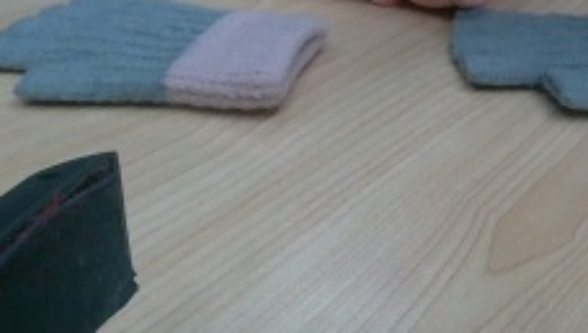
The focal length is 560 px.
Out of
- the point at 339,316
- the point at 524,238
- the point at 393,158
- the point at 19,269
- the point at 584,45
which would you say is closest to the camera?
the point at 19,269

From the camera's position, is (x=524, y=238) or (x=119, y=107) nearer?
(x=524, y=238)

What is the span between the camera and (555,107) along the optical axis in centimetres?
24.5

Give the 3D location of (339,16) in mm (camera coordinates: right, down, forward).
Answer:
(27, -88, 326)

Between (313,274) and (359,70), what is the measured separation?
0.438ft

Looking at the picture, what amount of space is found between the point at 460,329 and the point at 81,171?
0.111 m

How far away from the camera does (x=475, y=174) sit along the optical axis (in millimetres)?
207

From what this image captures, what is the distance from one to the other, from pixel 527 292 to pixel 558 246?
2.5 centimetres

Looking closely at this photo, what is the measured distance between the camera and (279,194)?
0.201m

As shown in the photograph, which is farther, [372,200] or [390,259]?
[372,200]

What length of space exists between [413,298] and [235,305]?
0.051 m

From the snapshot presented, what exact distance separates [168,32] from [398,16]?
0.132 meters

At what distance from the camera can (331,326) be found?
0.156 meters

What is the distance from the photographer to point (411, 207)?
0.193 m

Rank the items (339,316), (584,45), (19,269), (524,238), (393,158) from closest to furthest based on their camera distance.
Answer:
(19,269) < (339,316) < (524,238) < (393,158) < (584,45)

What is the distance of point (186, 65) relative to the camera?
0.249m

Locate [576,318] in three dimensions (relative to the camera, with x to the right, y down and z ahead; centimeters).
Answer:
(8.1, 4.4, 15.3)

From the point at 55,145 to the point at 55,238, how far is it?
0.543 feet

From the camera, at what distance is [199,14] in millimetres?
303

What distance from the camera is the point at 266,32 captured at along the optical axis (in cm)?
27.0

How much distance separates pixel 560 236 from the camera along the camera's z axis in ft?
0.590

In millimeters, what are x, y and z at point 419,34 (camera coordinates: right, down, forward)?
(70, -73, 306)
